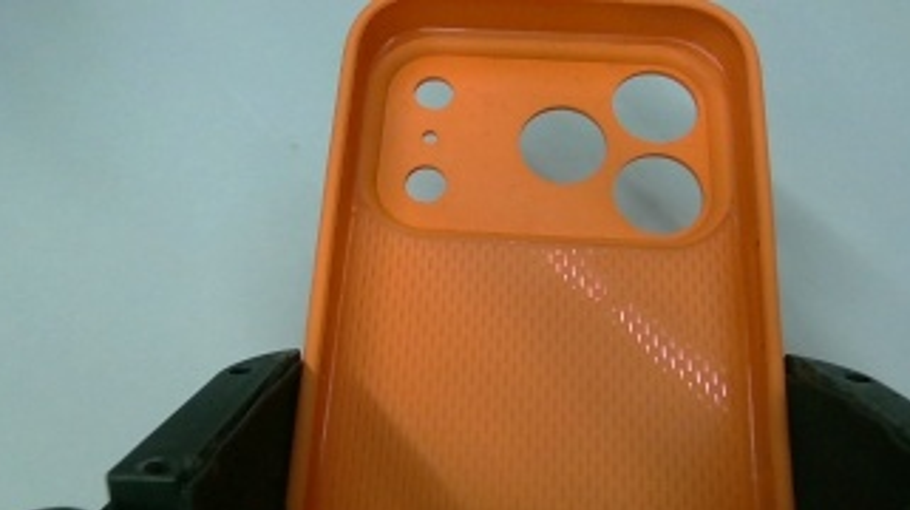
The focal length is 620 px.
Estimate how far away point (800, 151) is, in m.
0.17
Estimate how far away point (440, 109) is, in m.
0.10
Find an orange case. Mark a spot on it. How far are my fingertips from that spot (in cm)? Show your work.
Where the fingertips would meet: at (524, 375), depth: about 11.2 cm
Orange case: at (540, 502), depth: about 8.6 cm
Ahead = object depth - fingertip depth = 8.6 - 11.2 = -2.6 cm
Right of the fingertips: about 0.0 cm
Down from the fingertips: about 1.6 cm
Distance = sqrt(ahead^2 + right^2 + down^2) = sqrt((-2.6)^2 + 0.0^2 + 1.6^2) = 3.1 cm
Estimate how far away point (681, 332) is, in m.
0.09
